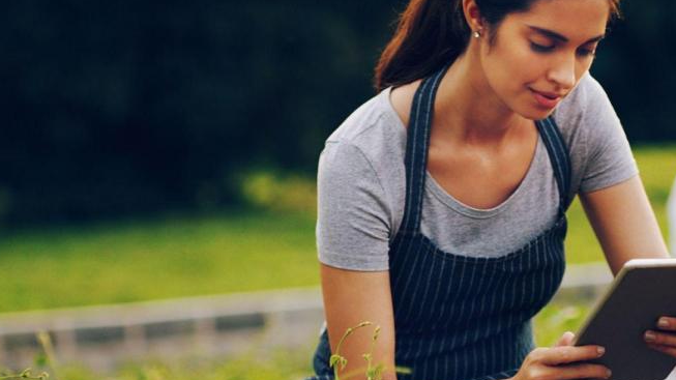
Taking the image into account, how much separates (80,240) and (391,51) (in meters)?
8.65

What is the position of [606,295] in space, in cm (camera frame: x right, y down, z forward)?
(39, 15, 182)

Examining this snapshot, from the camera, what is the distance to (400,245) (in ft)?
7.28

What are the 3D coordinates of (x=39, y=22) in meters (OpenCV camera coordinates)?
(-2.77, -1.56, 11.87)

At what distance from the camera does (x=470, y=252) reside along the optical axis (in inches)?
87.8

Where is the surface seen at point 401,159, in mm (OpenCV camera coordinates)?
(111, -53, 2205)

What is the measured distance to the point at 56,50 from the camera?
11.9 meters

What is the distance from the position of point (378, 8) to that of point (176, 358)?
27.7 feet

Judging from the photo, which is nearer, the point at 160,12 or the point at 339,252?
the point at 339,252

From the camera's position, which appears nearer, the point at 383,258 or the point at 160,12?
the point at 383,258

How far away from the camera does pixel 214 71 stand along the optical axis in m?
12.4

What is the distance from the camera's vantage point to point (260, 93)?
41.7ft

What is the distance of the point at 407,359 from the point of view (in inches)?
90.9

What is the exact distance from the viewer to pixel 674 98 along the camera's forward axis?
2157 centimetres

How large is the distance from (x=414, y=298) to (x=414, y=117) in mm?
325

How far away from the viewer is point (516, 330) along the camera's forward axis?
7.71 feet

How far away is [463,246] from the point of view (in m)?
2.24

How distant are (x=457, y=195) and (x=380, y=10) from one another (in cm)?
1223

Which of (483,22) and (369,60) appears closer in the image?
(483,22)

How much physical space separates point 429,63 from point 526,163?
267 mm

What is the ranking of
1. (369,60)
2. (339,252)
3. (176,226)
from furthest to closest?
(369,60) → (176,226) → (339,252)

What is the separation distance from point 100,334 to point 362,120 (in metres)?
5.04

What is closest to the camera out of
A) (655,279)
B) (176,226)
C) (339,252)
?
(655,279)
